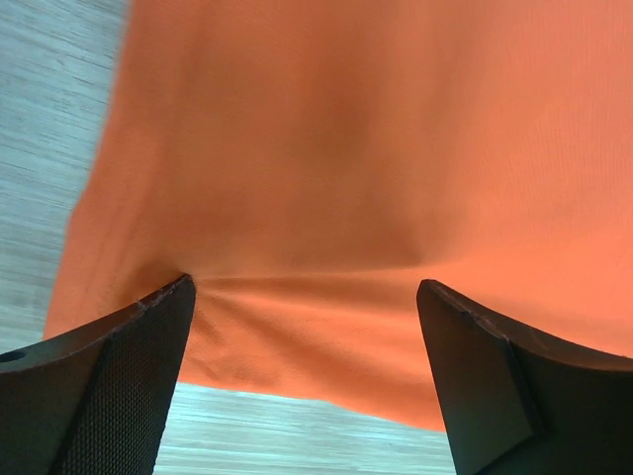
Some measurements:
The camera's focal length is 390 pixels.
Within 3 centimetres, is the end effector aimed at the orange cloth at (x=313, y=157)? Reply YES or NO.

NO

